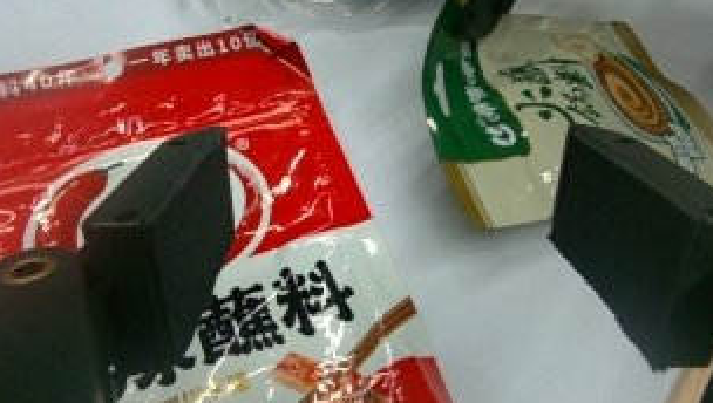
Tell me the distance between the camera and the point at (540, 57). In centimetres, please. Digits only. 25.6
When you look at this photo, can you tell me which of the two, the point at (174, 347) or the point at (697, 385), is positioned farther away from the camera that took it? point at (697, 385)
Give me the range from the camera to the point at (132, 244). In centimetres, please. Digits only. 7.4
Depth estimate for the point at (113, 261), please. In centimetres, please. Digits only. 7.5
Looking at this photo, what's the depth of the point at (275, 272), in centimetres? Digits only. 18.3
Could you tell me how far apart the point at (540, 57) and the point at (545, 212) really are, in centimetres? Digits only. 9.5
